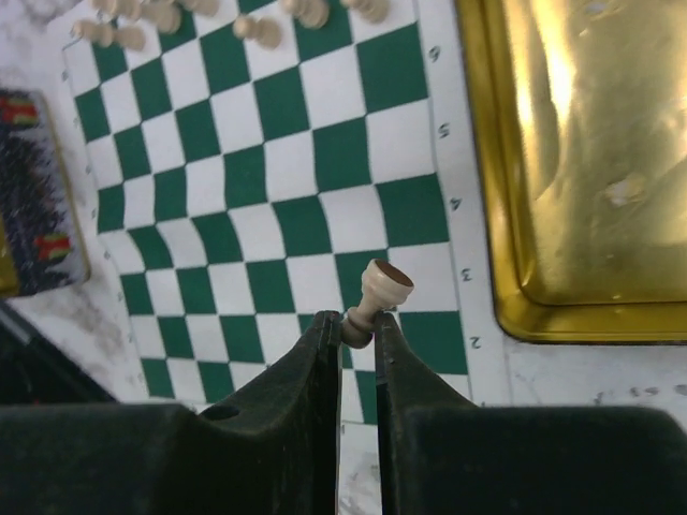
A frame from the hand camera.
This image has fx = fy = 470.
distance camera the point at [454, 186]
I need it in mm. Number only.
232
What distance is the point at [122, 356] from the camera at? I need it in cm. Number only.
43.0
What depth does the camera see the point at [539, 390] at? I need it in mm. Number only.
231
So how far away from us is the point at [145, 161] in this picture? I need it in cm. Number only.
35.4
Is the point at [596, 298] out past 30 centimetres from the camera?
no
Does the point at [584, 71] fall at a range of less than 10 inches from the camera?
yes
